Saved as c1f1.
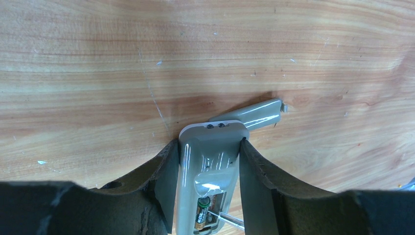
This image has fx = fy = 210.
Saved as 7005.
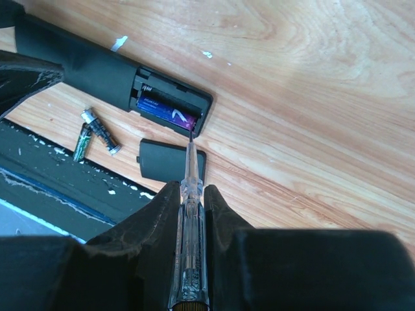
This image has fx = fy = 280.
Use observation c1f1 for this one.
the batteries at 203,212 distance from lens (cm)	17.3
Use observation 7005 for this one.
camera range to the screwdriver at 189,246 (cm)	9.9
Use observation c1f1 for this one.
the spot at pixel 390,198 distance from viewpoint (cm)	3.4
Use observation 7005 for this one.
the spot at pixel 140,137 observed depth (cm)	23.2
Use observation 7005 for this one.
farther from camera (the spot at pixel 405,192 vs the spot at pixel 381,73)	spot at pixel 405,192
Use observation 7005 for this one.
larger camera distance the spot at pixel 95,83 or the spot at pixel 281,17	spot at pixel 95,83
